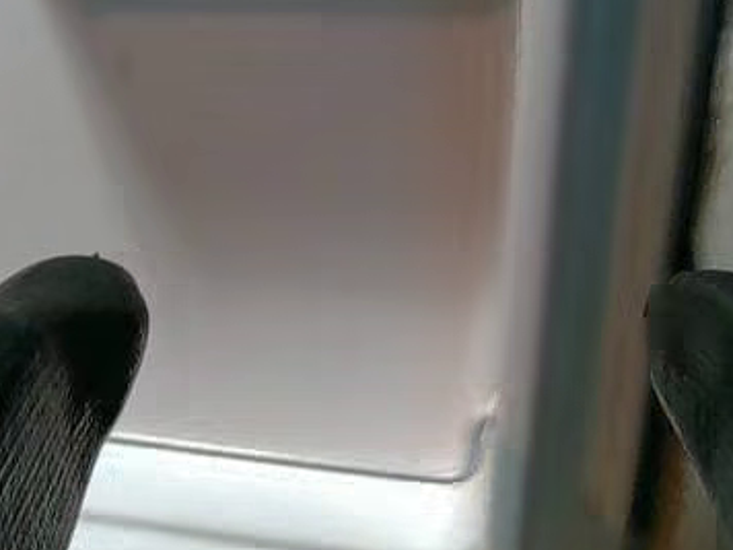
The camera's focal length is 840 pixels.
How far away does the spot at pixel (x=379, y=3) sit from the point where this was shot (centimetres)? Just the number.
22.9
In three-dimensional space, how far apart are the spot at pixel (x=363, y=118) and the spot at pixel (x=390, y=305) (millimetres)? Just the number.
62
